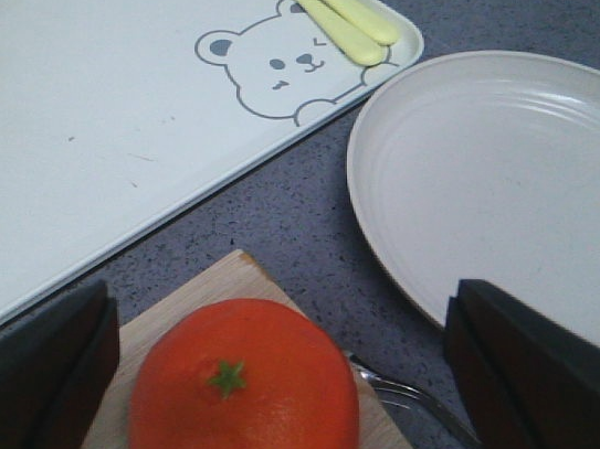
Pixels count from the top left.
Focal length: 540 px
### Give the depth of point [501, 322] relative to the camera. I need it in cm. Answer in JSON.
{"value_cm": 9.5}

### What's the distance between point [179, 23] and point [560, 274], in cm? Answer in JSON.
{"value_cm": 26.8}

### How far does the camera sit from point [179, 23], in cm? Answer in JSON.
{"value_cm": 34.8}

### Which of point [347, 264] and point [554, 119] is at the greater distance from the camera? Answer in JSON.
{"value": "point [554, 119]"}

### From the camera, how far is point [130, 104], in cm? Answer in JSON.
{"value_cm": 30.4}

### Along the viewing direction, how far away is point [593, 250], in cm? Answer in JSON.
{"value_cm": 26.9}

